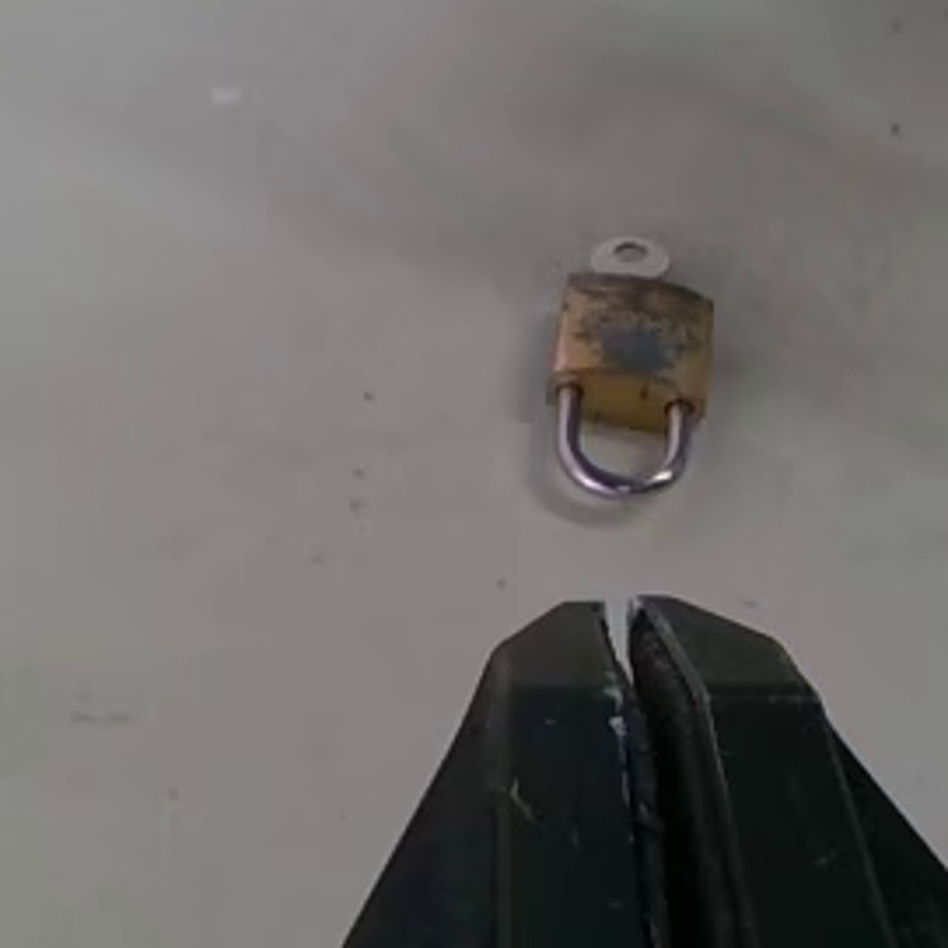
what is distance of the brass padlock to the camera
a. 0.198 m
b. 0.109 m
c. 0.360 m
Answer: a.
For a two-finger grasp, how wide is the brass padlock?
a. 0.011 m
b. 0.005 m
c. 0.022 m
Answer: c.
